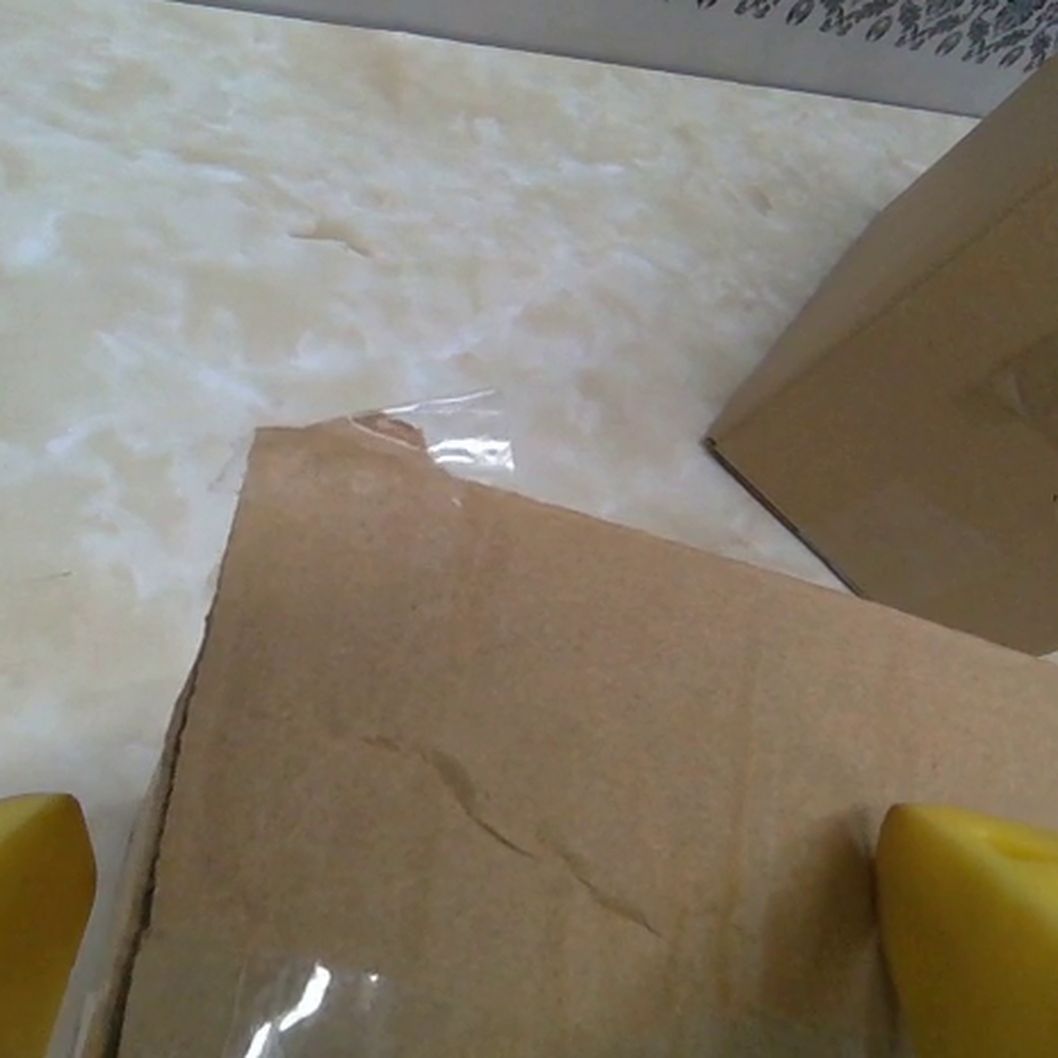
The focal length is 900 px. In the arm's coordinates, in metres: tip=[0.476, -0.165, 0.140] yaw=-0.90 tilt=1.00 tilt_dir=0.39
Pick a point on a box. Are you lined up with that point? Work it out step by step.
Box: pixel (628, 762)
Going straight down, the gripper lands at: (480, 845)
Gap right in the image ≈ 0.013 m
Gap up in the image ≈ 0.008 m
Image right, in the arm's axes = (cos(yaw), sin(yaw)) = (cos(-0.90), sin(-0.90)) = (0.622, -0.783)
Image up, in the arm's axes = (-sin(yaw), cos(yaw)) = (0.783, 0.622)
Move = gap right × image right + gap up × image up = 0.013 × (0.622, -0.783) + 0.008 × (0.783, 0.622) = (0.014, -0.005) m
Target = tip + move = (0.476, -0.165) + (0.014, -0.005) = (0.490, -0.170) m
Distance to move = √(0.014² + (-0.005)²) = 0.015 m
Lined up (within 0.02 m)? 0.015 < 0.02, so yes
